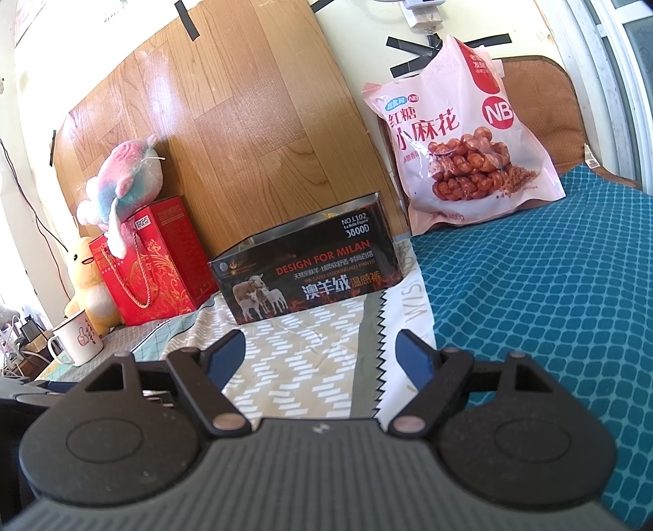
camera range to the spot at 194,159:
19.5 inches
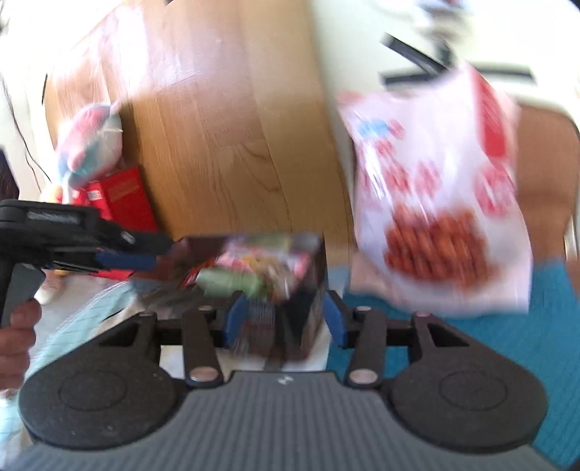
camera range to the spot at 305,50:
10.7 inches
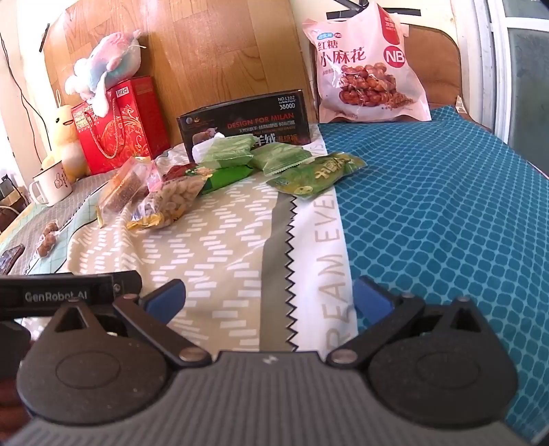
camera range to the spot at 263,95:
13.8 inches
